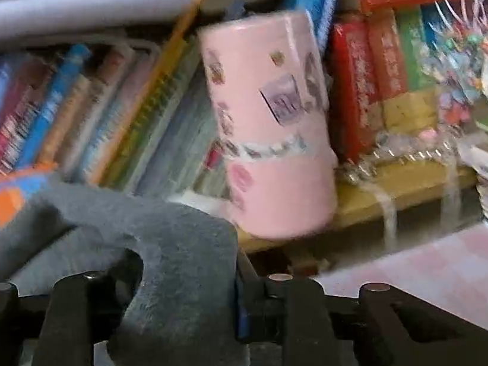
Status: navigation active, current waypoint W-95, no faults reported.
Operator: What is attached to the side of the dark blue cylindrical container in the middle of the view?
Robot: Stickers, but the container is pink.
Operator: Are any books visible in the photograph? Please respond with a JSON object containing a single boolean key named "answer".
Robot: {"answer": true}
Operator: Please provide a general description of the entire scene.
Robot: A pink cylindrical container decorated with stickers stands tilted in the view, in front of a row of books on a wooden shelf. Grey fabric and dark gripper parts occupy the foreground, while strings of beads and a pale pink checked surface appear on the right.
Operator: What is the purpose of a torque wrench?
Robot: A torque wrench is used to tighten a fastener to a specified torque.
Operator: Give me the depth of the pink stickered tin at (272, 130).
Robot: The depth is 30.6 centimetres.
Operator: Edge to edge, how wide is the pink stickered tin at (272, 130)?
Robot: Approximately 8.3 centimetres.
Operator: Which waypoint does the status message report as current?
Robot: The current waypoint is W-95.
